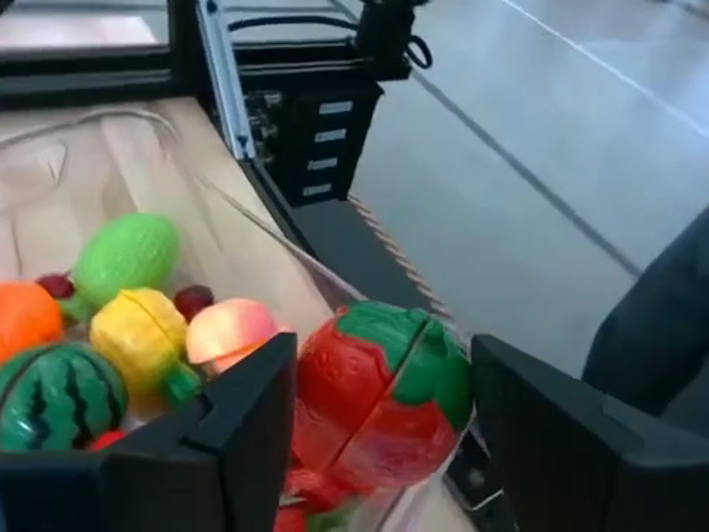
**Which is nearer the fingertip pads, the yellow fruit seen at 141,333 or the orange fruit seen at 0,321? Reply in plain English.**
The nearer one: the yellow fruit.

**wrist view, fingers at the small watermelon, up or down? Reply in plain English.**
It's down.

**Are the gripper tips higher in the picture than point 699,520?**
Yes.

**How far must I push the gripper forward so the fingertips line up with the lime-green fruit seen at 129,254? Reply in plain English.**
It's 171 mm.

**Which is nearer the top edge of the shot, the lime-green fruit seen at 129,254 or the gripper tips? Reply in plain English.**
The lime-green fruit seen at 129,254 is nearer the top of the shot than the gripper tips.

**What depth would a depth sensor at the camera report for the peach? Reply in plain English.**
Around 253 mm.

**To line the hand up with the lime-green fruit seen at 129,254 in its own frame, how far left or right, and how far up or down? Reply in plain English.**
Go 136 mm to the left and 32 mm down.

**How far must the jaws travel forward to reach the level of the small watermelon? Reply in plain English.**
I'd say 73 mm.

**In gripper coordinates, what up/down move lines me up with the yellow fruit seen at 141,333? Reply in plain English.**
The gripper's vertical error to the yellow fruit seen at 141,333, expressed in its own frame, is 61 mm down.

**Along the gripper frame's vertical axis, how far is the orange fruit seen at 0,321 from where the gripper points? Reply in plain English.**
The TCP, moving up or down in the end effector's frame to center on the orange fruit seen at 0,321, needs to go 51 mm down.

